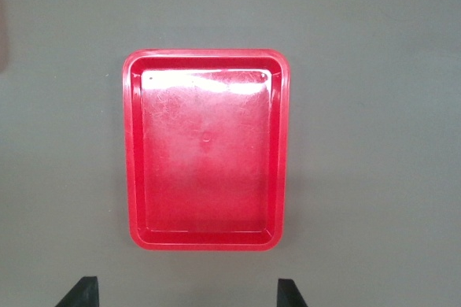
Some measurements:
[INFO] TCP lateral offset to the red tray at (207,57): right: 0.8 cm
[INFO] the red tray depth: 47.8 cm
[INFO] required vertical end effector shift to the red tray, wrist frame: up: 20.6 cm
